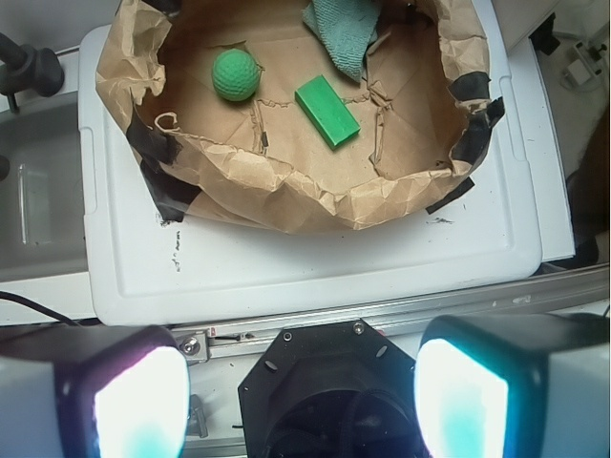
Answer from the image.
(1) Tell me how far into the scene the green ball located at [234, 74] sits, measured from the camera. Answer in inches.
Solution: Roughly 10.1 inches from the viewpoint.
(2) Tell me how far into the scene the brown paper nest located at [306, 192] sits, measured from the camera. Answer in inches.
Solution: Roughly 6.4 inches from the viewpoint.
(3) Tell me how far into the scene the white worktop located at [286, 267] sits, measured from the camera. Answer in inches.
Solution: Roughly 11.0 inches from the viewpoint.
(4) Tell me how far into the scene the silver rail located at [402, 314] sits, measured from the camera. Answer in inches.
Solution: Roughly 10.8 inches from the viewpoint.
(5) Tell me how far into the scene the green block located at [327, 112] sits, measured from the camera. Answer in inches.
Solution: Roughly 10.8 inches from the viewpoint.
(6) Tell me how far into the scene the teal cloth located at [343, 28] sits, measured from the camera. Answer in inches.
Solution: Roughly 10.3 inches from the viewpoint.
